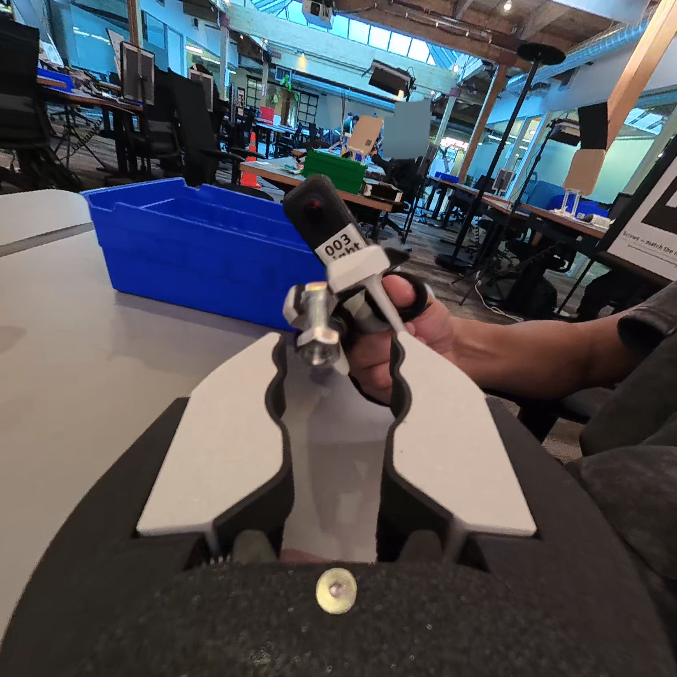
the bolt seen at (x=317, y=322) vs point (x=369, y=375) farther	point (x=369, y=375)
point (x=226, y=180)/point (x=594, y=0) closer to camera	point (x=594, y=0)
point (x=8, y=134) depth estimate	7.3 ft
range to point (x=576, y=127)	7.6 ft
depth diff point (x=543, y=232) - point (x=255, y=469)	7.4 ft
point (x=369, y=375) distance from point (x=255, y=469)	0.6 ft
